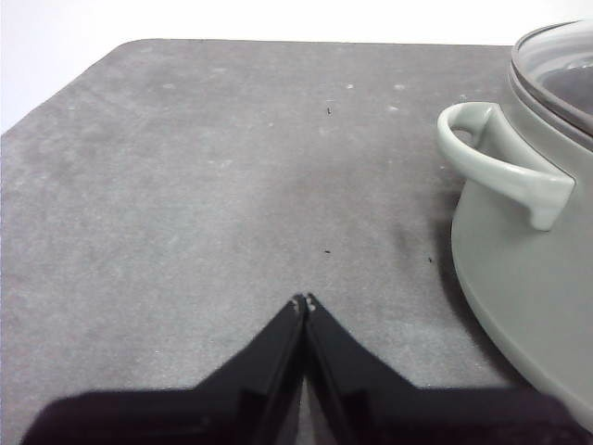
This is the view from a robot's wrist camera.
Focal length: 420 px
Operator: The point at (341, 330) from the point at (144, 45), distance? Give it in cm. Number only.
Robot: 72.0
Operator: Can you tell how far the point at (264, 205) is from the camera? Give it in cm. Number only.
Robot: 34.5
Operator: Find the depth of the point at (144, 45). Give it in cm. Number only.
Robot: 69.2
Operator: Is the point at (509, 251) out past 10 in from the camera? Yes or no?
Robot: No
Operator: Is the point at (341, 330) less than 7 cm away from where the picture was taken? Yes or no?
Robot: No
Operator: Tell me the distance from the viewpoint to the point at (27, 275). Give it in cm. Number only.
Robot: 28.1
